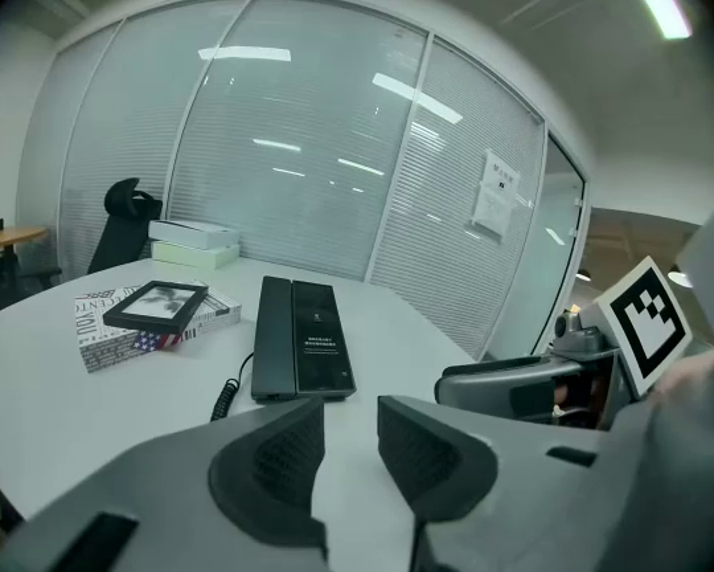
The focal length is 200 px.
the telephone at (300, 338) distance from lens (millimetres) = 241
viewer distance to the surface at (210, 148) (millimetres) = 719
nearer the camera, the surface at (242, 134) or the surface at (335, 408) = surface at (335, 408)
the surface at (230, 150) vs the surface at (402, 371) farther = surface at (230, 150)
